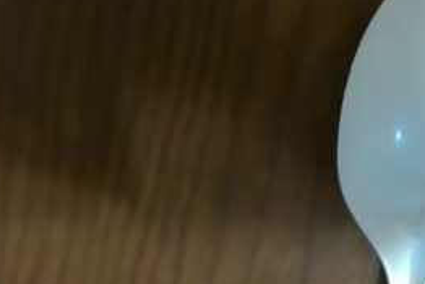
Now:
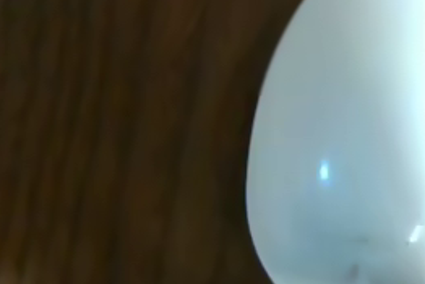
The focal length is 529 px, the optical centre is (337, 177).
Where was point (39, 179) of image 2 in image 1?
[171, 138]
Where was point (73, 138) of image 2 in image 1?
[199, 106]
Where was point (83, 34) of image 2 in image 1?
[211, 24]
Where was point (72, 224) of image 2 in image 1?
[195, 174]
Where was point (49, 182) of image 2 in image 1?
[179, 140]
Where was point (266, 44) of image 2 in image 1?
[355, 31]
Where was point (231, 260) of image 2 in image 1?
[320, 203]
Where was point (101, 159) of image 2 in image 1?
[220, 122]
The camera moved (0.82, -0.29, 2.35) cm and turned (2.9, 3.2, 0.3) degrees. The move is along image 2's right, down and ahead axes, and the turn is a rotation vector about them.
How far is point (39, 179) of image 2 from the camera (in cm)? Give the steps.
Match in image 1: (171, 138)
Lens distortion: small
With the camera's turn undone = (171, 138) rotated by (-2.9, -3.2, -0.3) degrees = (138, 165)
Shift in x = 138 − 39 = 99 px
Pixels from centre = 138 − 337 = -199 px
Depth = (focal length × move right − pixels from centre × move ahead) ÷ shift = (529 × 0.82 − (-199) × 2.35) ÷ 99 = (433.78 − (-467.65)) ÷ 99 = 901.43 ÷ 99 = 9.1 cm
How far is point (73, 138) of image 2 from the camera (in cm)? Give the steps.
Match in image 1: (199, 106)
Lens distortion: small
With the camera's turn undone = (199, 106) rotated by (-2.9, -3.2, -0.3) degrees = (167, 133)
Shift in x = 167 − 73 = 94 px
Pixels from centre = 167 − 337 = -170 px
Depth = (focal length × move right − pixels from centre × move ahead) ÷ shift = (529 × 0.82 − (-170) × 2.35) ÷ 94 = (433.78 − (-399.5)) ÷ 94 = 833.28 ÷ 94 = 8.9 cm
